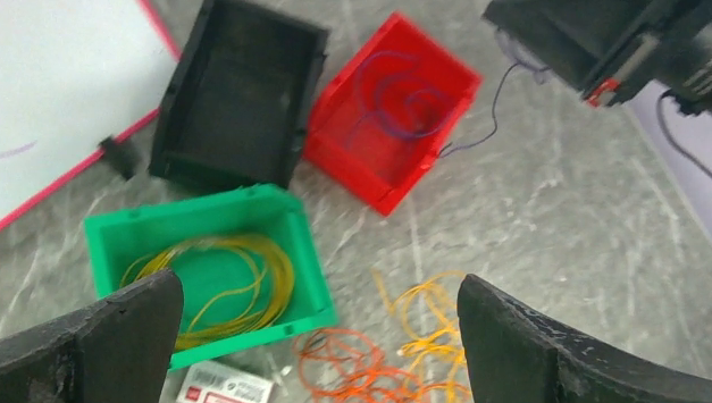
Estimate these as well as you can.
[request] depth from camera for the spot at [363, 169]
(Unit: centimeters) Roughly is fine.
[reply] About 47 centimeters
[request] For this image, determine the depth of the spot at [468, 294]. (Unit: centimeters) Roughly is fine.
[reply] About 14 centimeters
[request] Say the depth of the spot at [319, 262]. (Unit: centimeters) Roughly is fine.
[reply] About 47 centimeters
